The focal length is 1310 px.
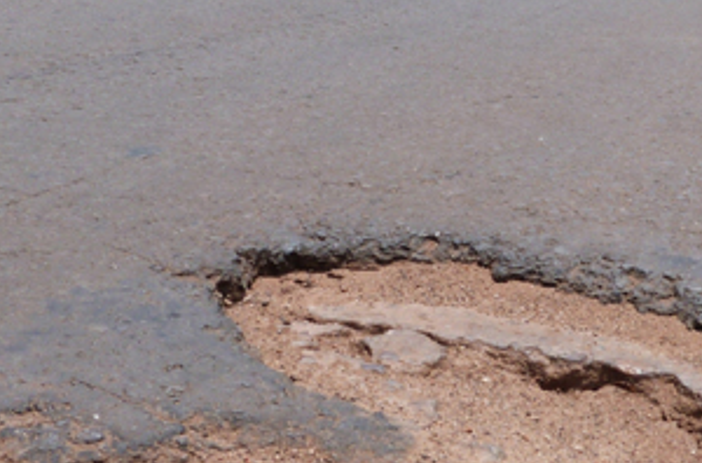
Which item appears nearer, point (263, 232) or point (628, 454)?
point (628, 454)

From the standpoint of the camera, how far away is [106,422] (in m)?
1.79

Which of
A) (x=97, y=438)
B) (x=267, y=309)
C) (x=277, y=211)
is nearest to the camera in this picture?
(x=97, y=438)

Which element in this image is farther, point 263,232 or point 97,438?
point 263,232

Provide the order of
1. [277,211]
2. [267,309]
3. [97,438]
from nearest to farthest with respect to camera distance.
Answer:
[97,438], [267,309], [277,211]

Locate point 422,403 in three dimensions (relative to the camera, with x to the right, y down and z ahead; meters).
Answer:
(0.10, 0.25, 1.94)

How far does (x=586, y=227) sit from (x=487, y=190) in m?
0.31

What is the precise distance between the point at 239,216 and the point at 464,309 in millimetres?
575

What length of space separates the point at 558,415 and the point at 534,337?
0.78 ft

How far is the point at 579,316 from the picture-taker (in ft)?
7.55

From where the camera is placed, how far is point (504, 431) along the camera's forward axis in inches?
74.2

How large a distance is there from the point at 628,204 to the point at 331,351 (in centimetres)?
101

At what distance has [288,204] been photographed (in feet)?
9.06

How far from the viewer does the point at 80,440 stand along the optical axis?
1743 mm

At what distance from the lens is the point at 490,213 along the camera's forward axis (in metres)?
2.76

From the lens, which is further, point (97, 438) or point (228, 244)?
point (228, 244)

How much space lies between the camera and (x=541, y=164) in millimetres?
3160

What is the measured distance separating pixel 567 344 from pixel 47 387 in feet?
2.72

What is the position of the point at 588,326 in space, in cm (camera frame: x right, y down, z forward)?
(41, 16, 226)

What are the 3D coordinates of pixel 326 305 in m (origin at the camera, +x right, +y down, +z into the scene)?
(-0.04, 0.13, 2.32)

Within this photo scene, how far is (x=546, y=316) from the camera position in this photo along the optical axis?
7.52 ft

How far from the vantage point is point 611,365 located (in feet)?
6.86

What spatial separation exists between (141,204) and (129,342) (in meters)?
0.71
